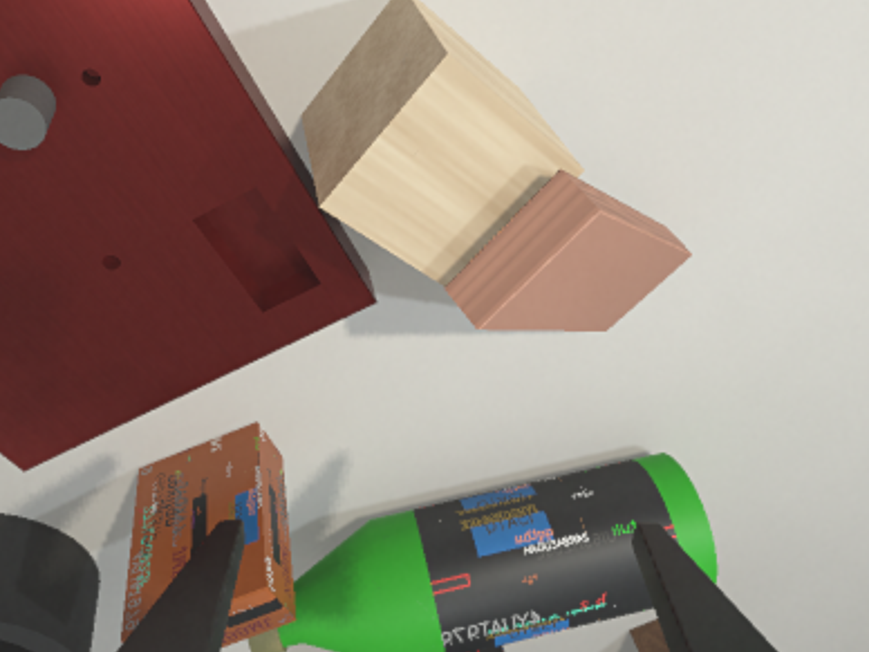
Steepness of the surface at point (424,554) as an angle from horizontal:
78 deg
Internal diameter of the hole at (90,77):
5 millimetres
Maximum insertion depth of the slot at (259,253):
13 millimetres
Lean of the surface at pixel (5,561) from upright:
0 deg
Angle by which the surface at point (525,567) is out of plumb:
38 deg
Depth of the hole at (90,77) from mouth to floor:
7 millimetres
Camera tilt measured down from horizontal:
50 deg
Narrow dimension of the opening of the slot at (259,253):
22 millimetres
